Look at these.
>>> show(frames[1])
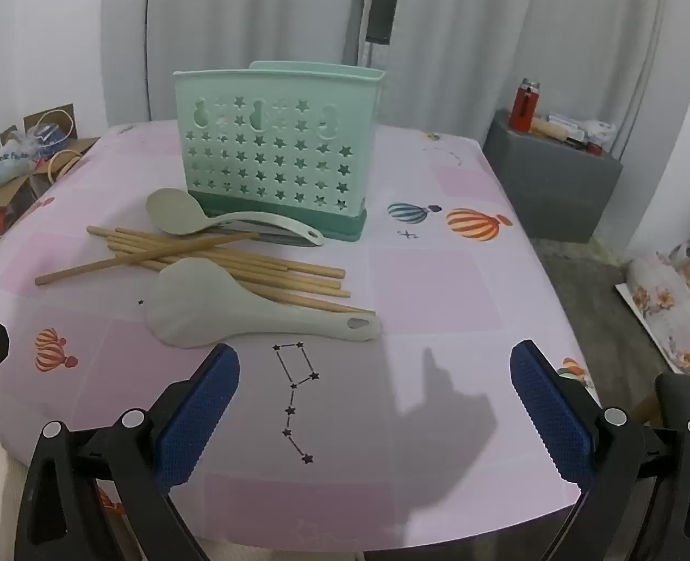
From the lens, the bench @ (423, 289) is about 25.6 centimeters away.
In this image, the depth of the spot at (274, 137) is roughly 23.7 centimeters.
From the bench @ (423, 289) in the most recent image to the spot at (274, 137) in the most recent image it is 16.5 centimeters.
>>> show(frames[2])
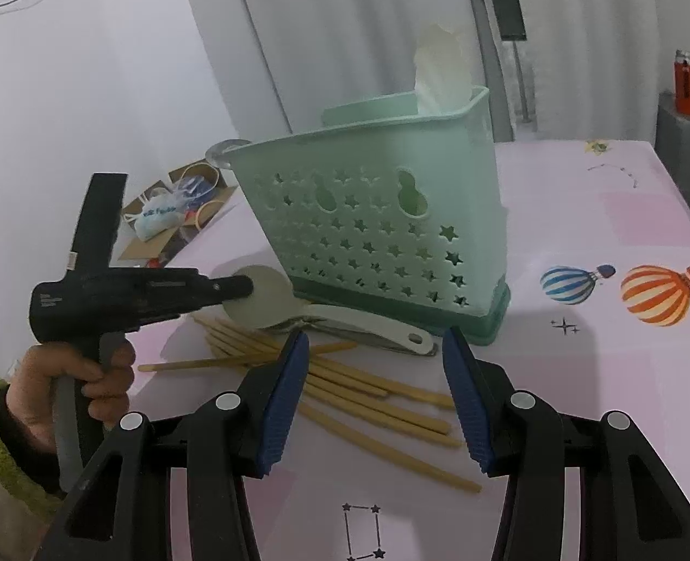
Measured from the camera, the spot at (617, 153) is 30.0 centimeters away.
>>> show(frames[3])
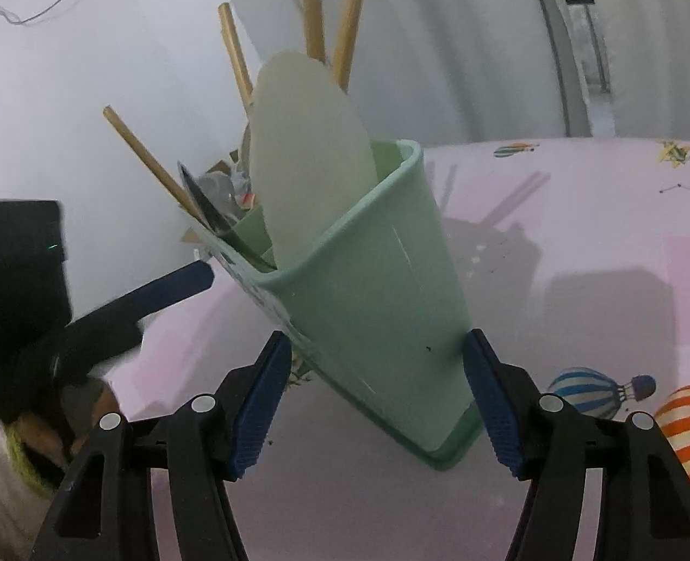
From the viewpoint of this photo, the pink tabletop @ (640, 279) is 17.2 centimeters away.
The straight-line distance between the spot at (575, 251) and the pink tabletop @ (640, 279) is 6.3 centimeters.
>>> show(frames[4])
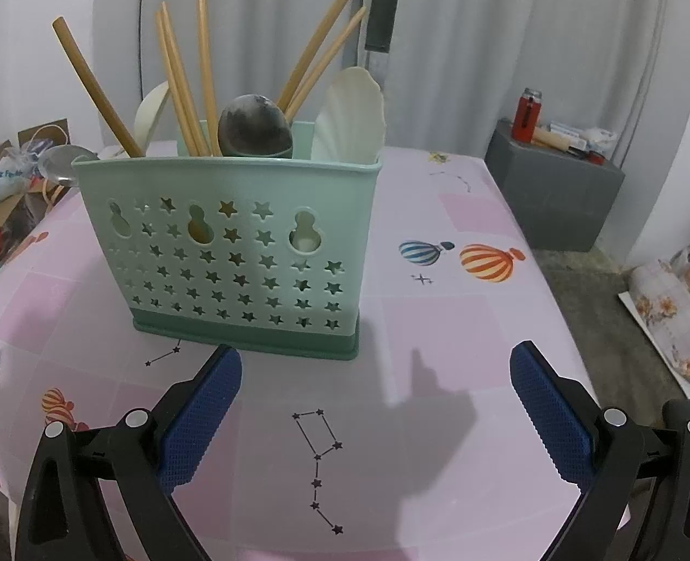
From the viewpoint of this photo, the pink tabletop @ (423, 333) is 25.6 centimeters away.
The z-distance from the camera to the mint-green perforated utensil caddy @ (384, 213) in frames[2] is 17.1 centimeters.
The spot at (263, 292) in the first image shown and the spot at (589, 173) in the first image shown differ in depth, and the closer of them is the spot at (263, 292) in the first image shown.
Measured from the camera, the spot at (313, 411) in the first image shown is 18.0 centimeters away.
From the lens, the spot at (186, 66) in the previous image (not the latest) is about 111.6 centimeters away.
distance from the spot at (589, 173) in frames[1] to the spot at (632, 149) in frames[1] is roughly 31.2 centimeters
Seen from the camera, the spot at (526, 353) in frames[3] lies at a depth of 19.2 centimeters.
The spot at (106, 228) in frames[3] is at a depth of 110.5 centimeters.
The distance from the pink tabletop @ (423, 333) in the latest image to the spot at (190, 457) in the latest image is 21.1 centimeters.
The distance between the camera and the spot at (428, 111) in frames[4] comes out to 102.7 centimeters.
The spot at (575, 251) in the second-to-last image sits 22.3 centimeters from the camera.
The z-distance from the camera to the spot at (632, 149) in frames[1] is 88.9 centimeters.
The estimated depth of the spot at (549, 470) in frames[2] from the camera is 5.0 centimeters.
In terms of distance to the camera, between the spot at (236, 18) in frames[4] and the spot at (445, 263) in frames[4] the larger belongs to the spot at (236, 18) in frames[4].
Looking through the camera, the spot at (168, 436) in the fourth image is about 6.4 centimeters away.
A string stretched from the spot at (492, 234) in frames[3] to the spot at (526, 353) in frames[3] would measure 13.0 centimeters.
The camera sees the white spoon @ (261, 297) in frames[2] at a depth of 27.3 centimeters.
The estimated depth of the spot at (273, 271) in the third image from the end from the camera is 28.4 centimeters.
